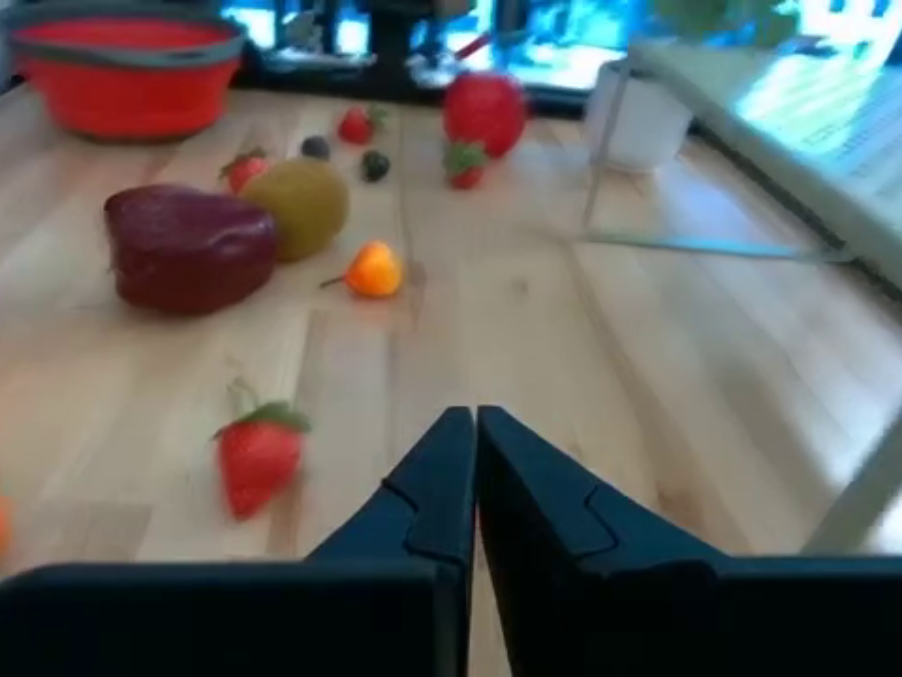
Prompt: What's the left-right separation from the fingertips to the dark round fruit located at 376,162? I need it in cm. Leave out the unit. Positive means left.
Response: 5.3

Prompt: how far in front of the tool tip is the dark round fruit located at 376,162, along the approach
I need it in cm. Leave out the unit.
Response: 40.8

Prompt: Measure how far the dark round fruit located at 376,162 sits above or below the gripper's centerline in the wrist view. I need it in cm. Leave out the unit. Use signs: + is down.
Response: -1.1

